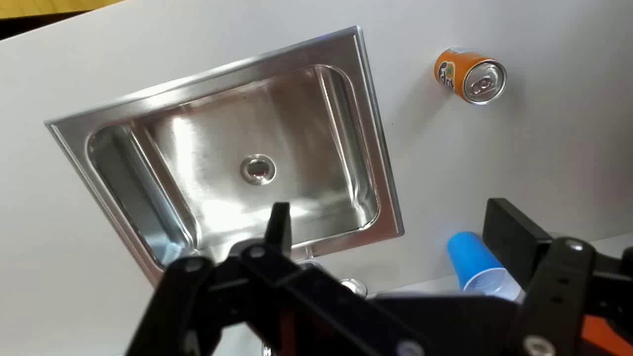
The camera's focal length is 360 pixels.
| farther target (the point at <95, 25>, the point at <124, 256>) | The point at <124, 256> |
| farther target (the point at <150, 170>, the point at <443, 74>) | The point at <150, 170> |
| farther target (the point at <553, 313>, the point at <339, 162>) | The point at <339, 162> |
| the point at <327, 222> z distance from camera | 69.7 cm |
| est. distance the point at <124, 256> to the point at <339, 162> | 42.8 cm |
| the point at <443, 74> to the point at <553, 313> straight line | 45.8 cm |
| direct distance the point at <150, 170>–the point at <95, 25> | 26.6 cm |
